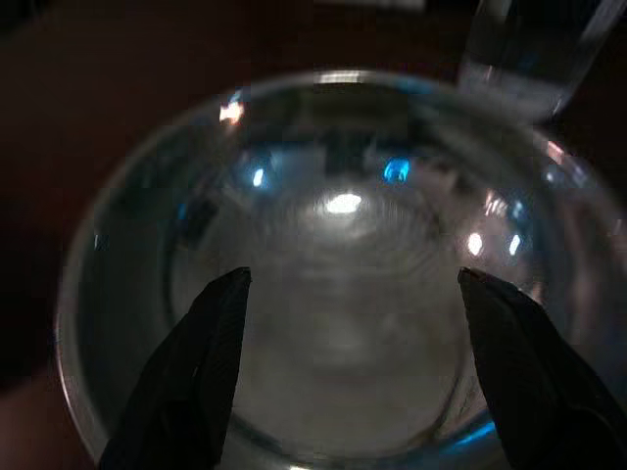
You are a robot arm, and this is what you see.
Which is more close to camera, the surface at <241, 333> or the surface at <357, 445>? Reply in plain English. Answer: Comparing the surface at <241, 333> with the surface at <357, 445>, the nearer to the camera is the surface at <241, 333>.
In terms of distance to the camera, which is greater: the surface at <288, 319> or the surface at <543, 179>? Reply in plain English. Answer: Seen from the camera, of the surface at <288, 319> and the surface at <543, 179> the further one is the surface at <543, 179>.
Who's closer to the camera, the surface at <249, 211> or the surface at <558, 360>? Reply in plain English. Answer: From the camera's viewpoint, the closer of the surface at <249, 211> and the surface at <558, 360> is the surface at <558, 360>.
